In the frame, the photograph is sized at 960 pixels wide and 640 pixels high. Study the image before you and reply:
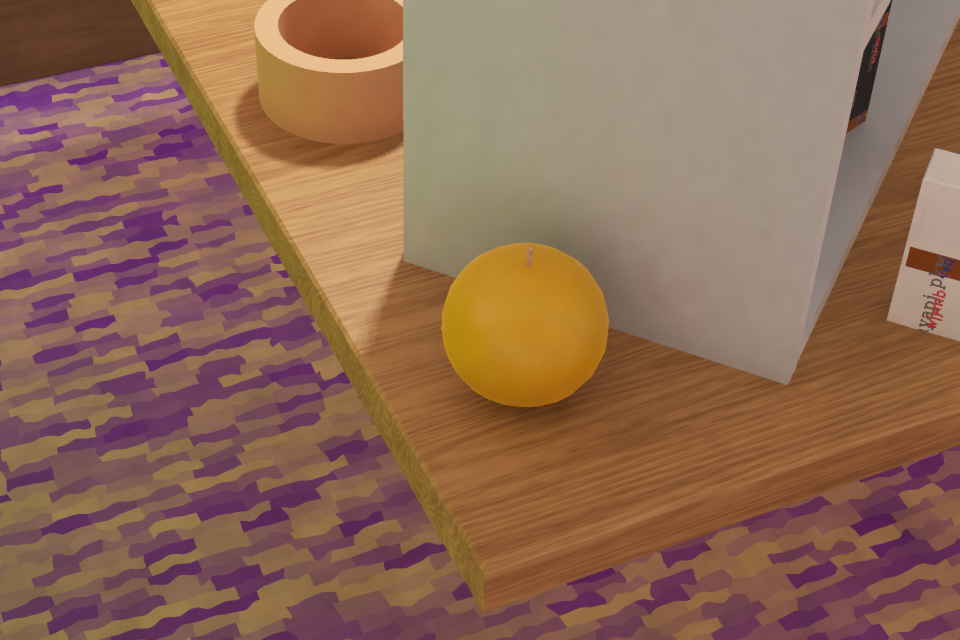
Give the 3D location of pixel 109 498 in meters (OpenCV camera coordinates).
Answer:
(-0.377, 0.182, 1.698)

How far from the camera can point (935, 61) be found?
1009 millimetres

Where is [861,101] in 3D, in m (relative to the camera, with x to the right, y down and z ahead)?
(0.215, -0.123, 0.939)

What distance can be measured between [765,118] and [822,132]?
1.00 inches

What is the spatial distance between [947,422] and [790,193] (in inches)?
5.98

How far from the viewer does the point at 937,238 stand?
806 mm

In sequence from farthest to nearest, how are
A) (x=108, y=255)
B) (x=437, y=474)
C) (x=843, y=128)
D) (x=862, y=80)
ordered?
1. (x=108, y=255)
2. (x=862, y=80)
3. (x=437, y=474)
4. (x=843, y=128)

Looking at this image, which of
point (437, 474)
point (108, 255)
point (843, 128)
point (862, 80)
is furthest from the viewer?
point (108, 255)

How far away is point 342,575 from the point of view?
163.2cm

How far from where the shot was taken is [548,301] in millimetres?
750

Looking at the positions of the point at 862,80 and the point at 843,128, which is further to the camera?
the point at 862,80

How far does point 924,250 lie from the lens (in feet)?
2.668

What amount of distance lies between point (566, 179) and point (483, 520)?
169mm

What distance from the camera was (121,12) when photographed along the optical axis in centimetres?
224.1

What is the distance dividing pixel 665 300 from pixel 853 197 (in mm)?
154

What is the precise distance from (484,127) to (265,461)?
1.003 m

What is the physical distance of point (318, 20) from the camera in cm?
99.3

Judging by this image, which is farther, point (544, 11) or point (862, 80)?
point (862, 80)

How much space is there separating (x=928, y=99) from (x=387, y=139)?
0.326 meters

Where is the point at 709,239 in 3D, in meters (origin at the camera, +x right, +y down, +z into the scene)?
(0.107, -0.038, 0.778)

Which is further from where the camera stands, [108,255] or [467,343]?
[108,255]

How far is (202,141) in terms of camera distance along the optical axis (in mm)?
2158

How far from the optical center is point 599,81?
0.750 meters
